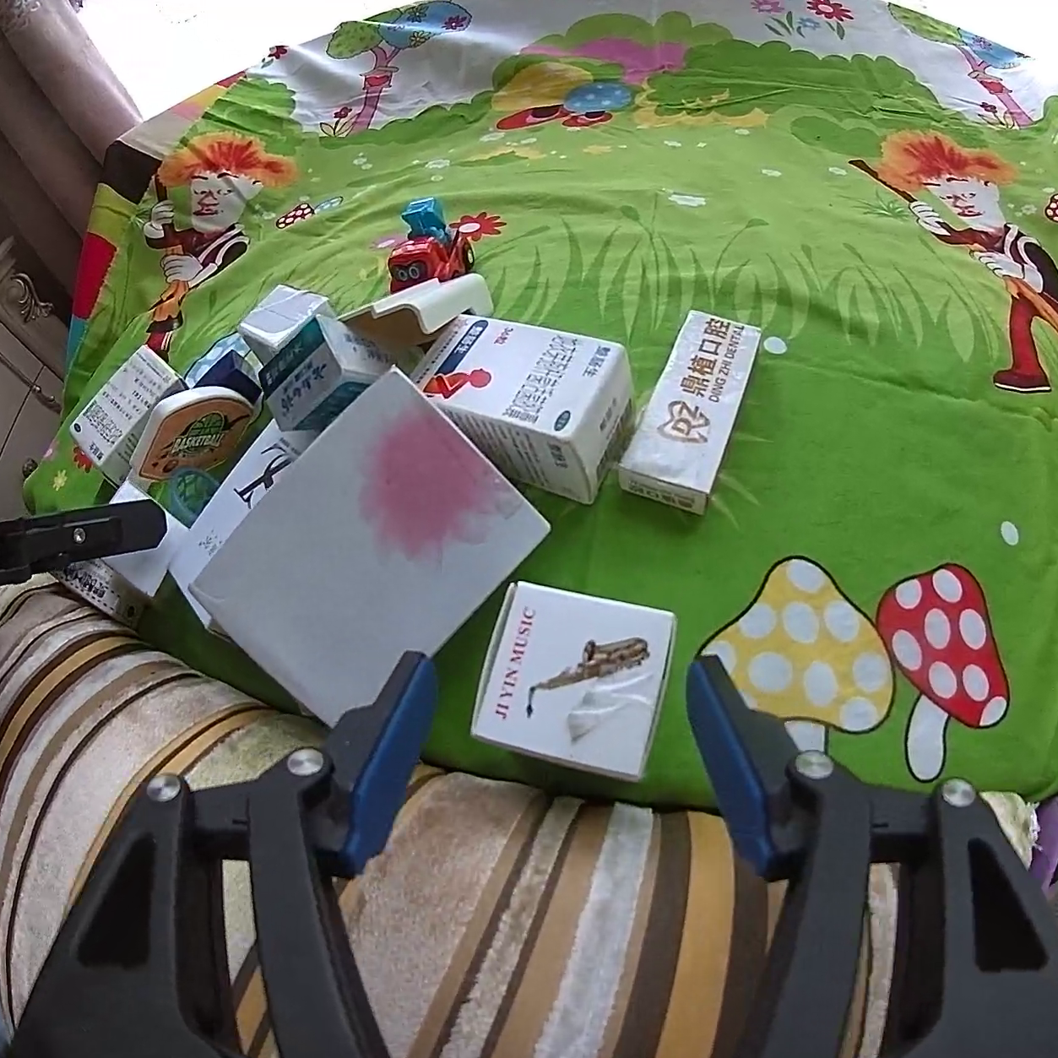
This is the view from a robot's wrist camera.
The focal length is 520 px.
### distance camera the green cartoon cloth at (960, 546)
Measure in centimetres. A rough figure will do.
15 centimetres, roughly.

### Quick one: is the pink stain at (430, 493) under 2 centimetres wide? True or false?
False

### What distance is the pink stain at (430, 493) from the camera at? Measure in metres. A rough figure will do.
0.14 metres.

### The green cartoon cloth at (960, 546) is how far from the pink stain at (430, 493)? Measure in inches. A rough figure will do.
The distance is about 7 inches.

